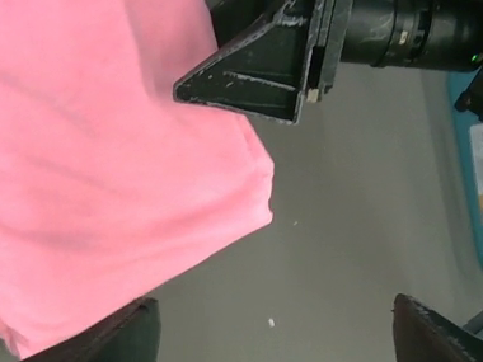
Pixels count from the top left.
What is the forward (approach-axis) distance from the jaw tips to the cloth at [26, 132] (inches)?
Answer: 5.5 inches ahead.
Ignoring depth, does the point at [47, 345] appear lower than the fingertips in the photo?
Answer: Yes.
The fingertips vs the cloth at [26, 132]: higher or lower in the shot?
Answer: The fingertips are lower in the shot.
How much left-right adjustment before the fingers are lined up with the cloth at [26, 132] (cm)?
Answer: For the cloth at [26, 132]: 13.8 centimetres to the left.
